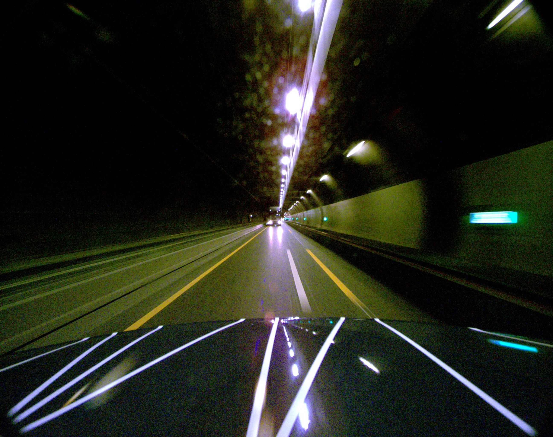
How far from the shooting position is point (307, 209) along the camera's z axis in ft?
128

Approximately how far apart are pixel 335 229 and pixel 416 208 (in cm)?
1196

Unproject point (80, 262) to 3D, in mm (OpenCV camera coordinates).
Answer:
(-8378, 1760, 8240)

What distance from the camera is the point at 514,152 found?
4.73m

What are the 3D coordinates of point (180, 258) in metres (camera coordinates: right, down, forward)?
(-3.17, 1.24, 6.35)

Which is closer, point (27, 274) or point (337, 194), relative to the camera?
point (27, 274)

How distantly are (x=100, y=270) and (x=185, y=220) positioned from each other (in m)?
16.2

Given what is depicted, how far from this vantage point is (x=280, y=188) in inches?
1581

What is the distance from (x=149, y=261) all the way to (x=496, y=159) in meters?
12.0

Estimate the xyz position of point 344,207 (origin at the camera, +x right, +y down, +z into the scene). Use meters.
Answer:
(6.14, -1.25, 17.93)

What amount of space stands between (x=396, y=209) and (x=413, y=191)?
1.73 meters

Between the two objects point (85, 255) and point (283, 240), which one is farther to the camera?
point (283, 240)

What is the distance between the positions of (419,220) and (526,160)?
4.09 metres

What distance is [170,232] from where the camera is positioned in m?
19.0

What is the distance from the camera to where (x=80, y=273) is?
6.50 meters

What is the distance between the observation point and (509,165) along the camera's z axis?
16.2 feet

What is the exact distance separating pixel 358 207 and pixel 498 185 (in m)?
9.46

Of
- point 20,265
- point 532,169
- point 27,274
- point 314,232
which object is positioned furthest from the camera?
point 314,232

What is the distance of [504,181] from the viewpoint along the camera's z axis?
5.13 metres

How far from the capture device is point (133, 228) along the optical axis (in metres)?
14.3

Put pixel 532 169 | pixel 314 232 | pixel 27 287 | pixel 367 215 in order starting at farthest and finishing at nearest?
pixel 314 232 → pixel 367 215 → pixel 27 287 → pixel 532 169

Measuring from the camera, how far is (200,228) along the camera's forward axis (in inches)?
1031
